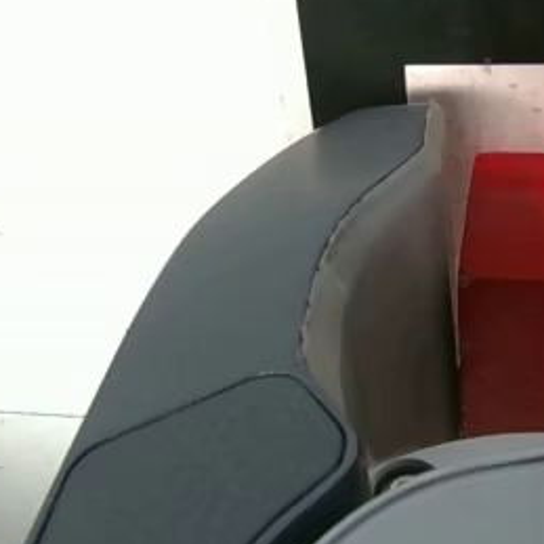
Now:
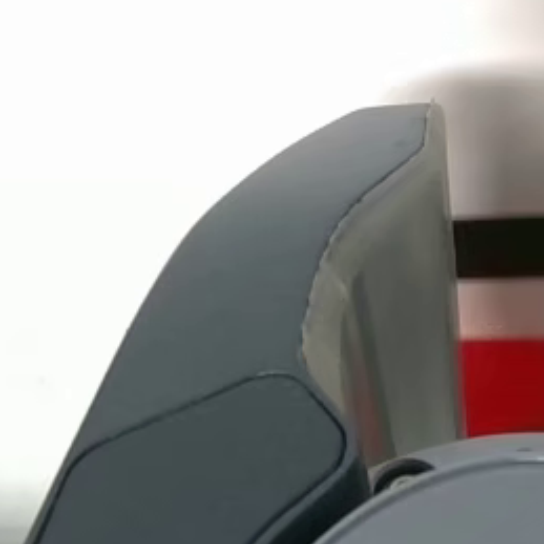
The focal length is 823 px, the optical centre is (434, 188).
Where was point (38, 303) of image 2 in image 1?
out of view
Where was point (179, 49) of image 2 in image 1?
out of view
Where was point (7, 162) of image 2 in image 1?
out of view
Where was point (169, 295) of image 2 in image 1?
on the gripper
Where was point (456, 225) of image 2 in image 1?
out of view
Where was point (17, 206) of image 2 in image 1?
out of view
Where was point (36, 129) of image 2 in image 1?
out of view
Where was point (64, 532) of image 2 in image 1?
on the gripper
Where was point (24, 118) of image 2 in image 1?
out of view
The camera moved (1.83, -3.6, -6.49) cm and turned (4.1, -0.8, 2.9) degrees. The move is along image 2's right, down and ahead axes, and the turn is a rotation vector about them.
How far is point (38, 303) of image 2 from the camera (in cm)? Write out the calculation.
Same point in image 1: out of view, so can't triangulate
Estimated depth ~ 22.4 cm
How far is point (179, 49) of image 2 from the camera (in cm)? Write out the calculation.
Same point in image 1: out of view, so can't triangulate
Estimated depth ~ 18.8 cm
